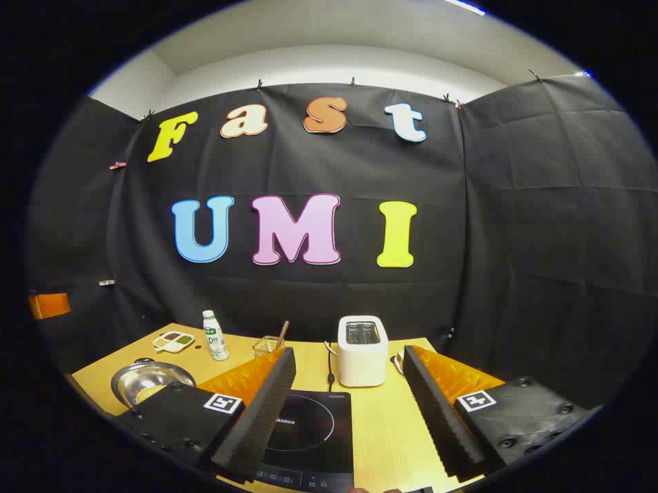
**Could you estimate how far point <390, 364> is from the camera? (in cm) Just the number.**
59.3

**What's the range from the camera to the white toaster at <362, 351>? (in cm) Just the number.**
47.3

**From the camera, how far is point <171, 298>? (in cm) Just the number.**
89.2

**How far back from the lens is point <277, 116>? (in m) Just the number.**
0.924

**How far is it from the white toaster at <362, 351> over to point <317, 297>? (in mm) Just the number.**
508

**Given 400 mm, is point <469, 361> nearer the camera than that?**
no

